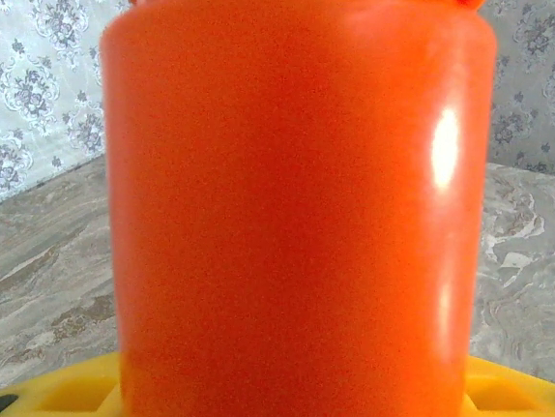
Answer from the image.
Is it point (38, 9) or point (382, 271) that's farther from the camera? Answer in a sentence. From the camera's viewpoint, the farther of point (38, 9) and point (382, 271) is point (38, 9).
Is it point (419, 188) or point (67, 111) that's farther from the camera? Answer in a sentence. From the camera's viewpoint, the farther of point (419, 188) and point (67, 111) is point (67, 111).
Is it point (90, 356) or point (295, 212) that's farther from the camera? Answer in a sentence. From the camera's viewpoint, the farther of point (90, 356) and point (295, 212) is point (90, 356).
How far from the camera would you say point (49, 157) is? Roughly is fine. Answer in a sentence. The distance between the lens and point (49, 157) is 455 mm.
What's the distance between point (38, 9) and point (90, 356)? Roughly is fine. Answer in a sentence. The actual distance between point (38, 9) and point (90, 356) is close to 367 mm.
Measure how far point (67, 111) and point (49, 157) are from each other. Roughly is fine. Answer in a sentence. The segment joining point (67, 111) and point (49, 157) has a length of 59 mm.
